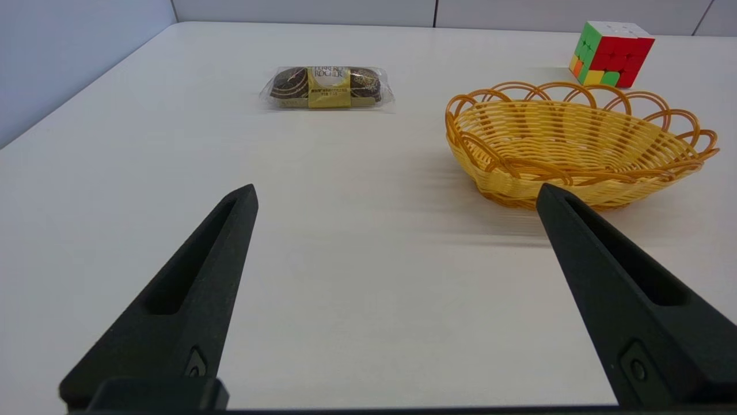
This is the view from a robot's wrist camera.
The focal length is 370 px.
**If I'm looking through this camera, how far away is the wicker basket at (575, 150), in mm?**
301

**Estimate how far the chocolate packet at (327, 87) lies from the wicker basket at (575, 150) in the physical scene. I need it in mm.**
230

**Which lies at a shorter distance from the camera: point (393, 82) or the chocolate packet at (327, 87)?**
chocolate packet at (327, 87)

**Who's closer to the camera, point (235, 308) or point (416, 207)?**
point (235, 308)

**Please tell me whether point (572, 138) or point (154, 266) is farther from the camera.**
point (572, 138)

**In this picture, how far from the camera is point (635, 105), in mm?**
397

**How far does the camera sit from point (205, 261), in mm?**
85

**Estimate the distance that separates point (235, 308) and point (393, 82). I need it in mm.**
322

